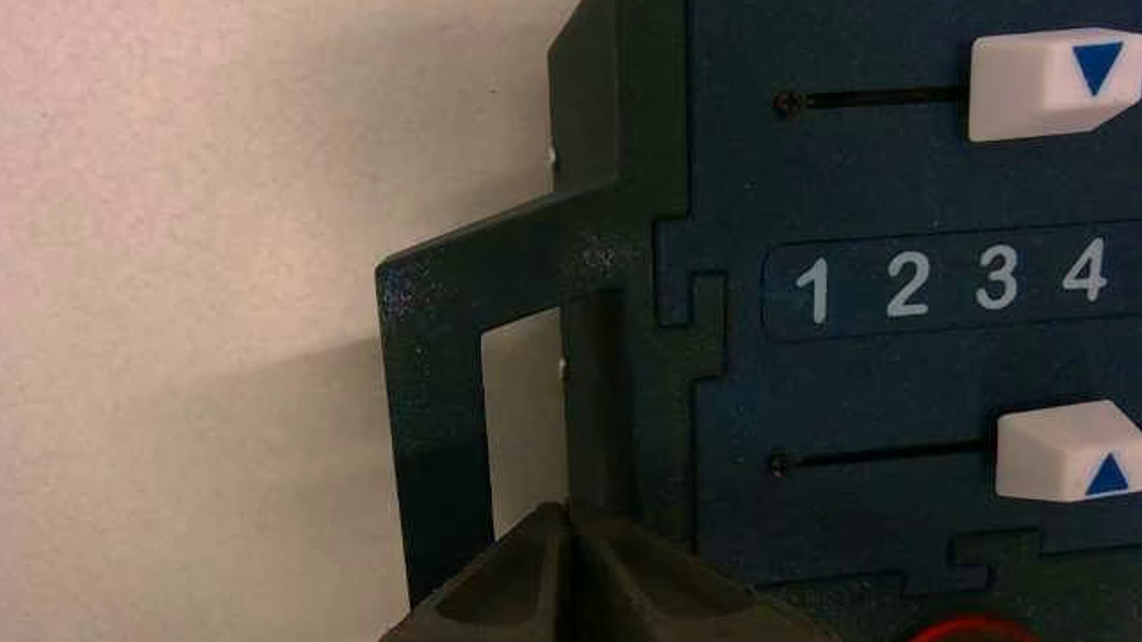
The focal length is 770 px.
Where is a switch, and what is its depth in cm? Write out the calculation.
Location: (1057, 79)
Opposite edges: (1053, 30), (1062, 133)
Span in pixels = √((1062 - 1053)² + (133 - 30)²) = 103 px
Actual span ≈ 1.3 cm
Distance from the camera = focal length · actual span / span in pixels = 770 · 1.3 / 103 = 9.7 cm
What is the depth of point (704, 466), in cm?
11.4
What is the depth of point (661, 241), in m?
0.11
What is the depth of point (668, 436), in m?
0.11
